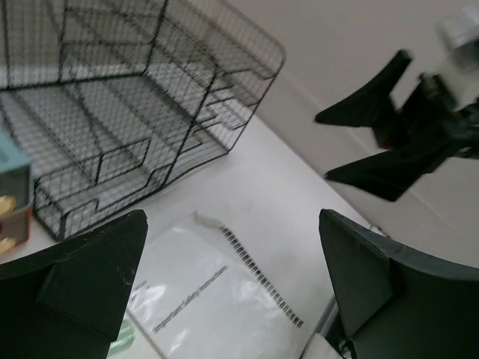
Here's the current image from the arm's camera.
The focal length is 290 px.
how far sideways is the drawer box at pixel (16, 168) from the tool tip
[inches]
=> 7.6 left
Along the approach direction, how far must the gripper still advance to reach the drawer box at pixel (16, 168) in inches? Leave out the unit.
=> 3.6
